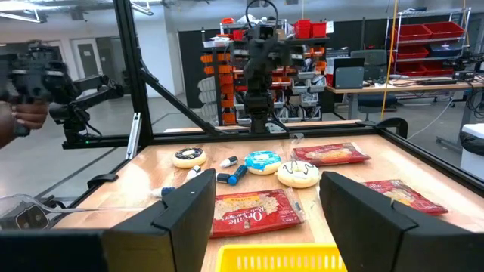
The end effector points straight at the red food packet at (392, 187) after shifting 24.9 centimetres to the right and 17.6 centimetres down.
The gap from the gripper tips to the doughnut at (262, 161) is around 43.5 centimetres.
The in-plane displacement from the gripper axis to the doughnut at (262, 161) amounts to 3.1 centimetres to the right and 18.4 centimetres down.
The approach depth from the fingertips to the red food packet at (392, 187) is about 27.2 centimetres.
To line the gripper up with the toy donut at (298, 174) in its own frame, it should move 9.7 centimetres to the right and 18.2 centimetres down.
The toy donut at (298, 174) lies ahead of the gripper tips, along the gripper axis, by 33.2 centimetres.
